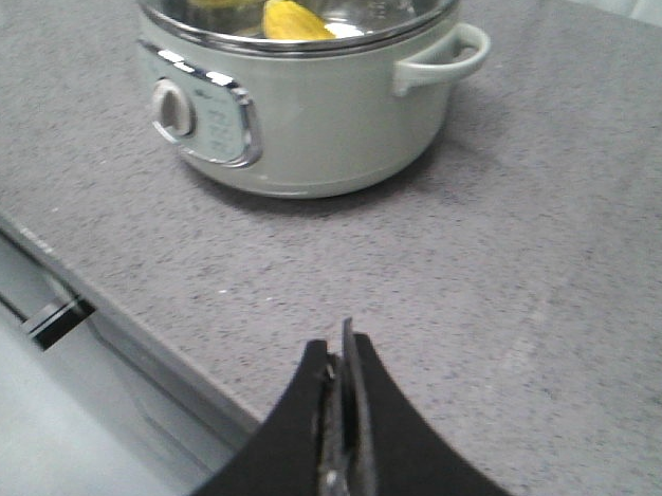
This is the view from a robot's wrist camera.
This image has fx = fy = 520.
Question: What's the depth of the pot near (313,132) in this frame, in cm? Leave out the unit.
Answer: 34.5

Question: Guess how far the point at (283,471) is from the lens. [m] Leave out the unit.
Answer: 0.068

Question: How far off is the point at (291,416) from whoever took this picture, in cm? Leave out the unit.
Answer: 8.2

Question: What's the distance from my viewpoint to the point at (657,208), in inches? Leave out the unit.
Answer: 16.3

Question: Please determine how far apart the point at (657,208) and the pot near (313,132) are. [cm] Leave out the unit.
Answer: 28.1

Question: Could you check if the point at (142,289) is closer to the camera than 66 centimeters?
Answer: yes

